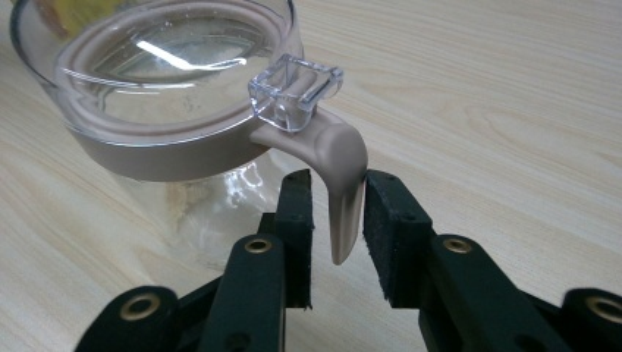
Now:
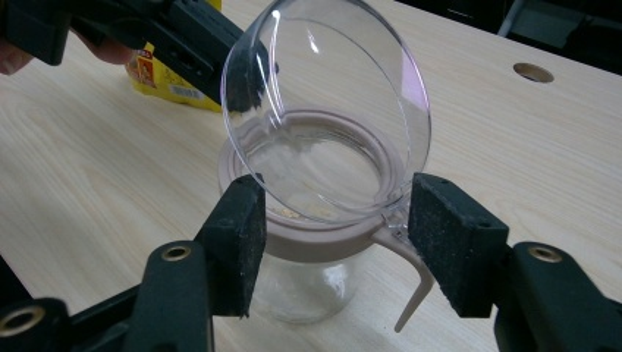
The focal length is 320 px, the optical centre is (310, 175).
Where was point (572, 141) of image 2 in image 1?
[550, 34]
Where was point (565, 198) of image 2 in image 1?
[543, 95]
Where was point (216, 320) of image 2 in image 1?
[140, 277]
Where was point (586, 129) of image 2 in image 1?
[565, 20]
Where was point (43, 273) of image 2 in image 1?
out of view
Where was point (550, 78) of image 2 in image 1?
out of view
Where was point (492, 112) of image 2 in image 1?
[458, 16]
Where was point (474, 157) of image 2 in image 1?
[438, 66]
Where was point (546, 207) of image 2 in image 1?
[521, 107]
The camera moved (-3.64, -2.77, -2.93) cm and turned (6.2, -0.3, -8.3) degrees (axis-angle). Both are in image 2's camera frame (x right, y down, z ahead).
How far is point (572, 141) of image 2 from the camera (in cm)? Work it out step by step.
Match in image 1: (550, 34)
Lens distortion: small
Corrected for the turn = (550, 34) rotated by (-6.2, 0.3, 8.3) degrees = (559, 108)
Disparity in y = 108 − 141 = -33 px
Pixels from centre = 108 − 175 = -67 px
Depth = (focal length × move down − pixels from centre × move ahead) ÷ disparity = (320 × (-2.77) − (-67) × (-2.93)) ÷ (-33) = (-886.4 − 196.31) ÷ (-33) = -1082.71 ÷ (-33) = 32.8 cm
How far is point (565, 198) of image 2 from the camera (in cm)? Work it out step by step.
Match in image 1: (543, 95)
Lens distortion: small
Corrected for the turn = (543, 95) rotated by (-6.2, 0.3, 8.3) degrees = (549, 164)
Disparity in y = 164 − 198 = -34 px
Pixels from centre = 164 − 175 = -11 px
Depth = (focal length × move down − pixels from centre × move ahead) ÷ disparity = (320 × (-2.77) − (-11) × (-2.93)) ÷ (-34) = (-886.4 − 32.23) ÷ (-34) = -918.63 ÷ (-34) = 27.0 cm
